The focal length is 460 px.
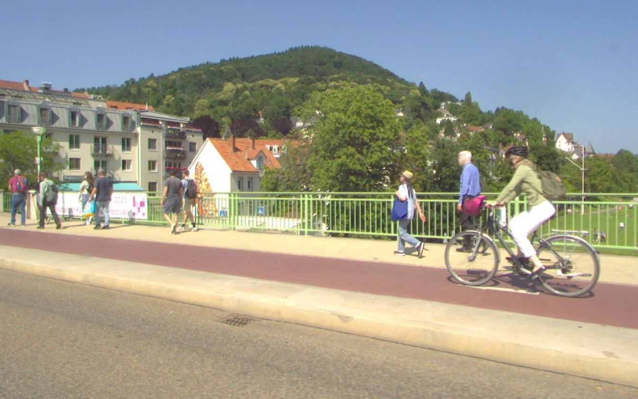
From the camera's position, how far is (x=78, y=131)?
2158 inches

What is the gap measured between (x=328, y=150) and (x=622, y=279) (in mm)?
28089

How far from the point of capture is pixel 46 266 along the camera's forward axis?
321 inches

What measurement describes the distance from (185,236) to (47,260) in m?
3.69

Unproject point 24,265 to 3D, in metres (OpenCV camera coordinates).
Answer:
(-5.39, 1.16, 8.51)

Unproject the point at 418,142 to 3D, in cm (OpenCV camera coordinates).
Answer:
(857, -469, 3965)

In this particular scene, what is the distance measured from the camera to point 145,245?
33.7ft

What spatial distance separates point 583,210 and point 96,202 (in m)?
12.6

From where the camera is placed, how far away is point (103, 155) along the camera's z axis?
187 feet

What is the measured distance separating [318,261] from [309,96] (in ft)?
107

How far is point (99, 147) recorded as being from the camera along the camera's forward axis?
56210mm

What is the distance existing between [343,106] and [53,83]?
5379 cm

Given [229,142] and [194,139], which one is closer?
[229,142]

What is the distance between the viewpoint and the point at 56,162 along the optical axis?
44.2 metres

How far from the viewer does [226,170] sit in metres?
55.3

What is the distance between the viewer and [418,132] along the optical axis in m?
38.2

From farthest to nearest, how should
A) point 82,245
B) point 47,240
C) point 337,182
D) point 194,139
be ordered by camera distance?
1. point 194,139
2. point 337,182
3. point 47,240
4. point 82,245

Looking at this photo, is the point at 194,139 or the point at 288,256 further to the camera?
the point at 194,139

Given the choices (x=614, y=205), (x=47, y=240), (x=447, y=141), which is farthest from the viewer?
(x=447, y=141)

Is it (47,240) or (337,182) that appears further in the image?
(337,182)

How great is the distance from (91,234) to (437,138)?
159ft

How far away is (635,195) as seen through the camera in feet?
25.8

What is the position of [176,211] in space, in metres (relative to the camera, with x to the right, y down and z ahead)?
(-3.82, 0.32, 12.43)
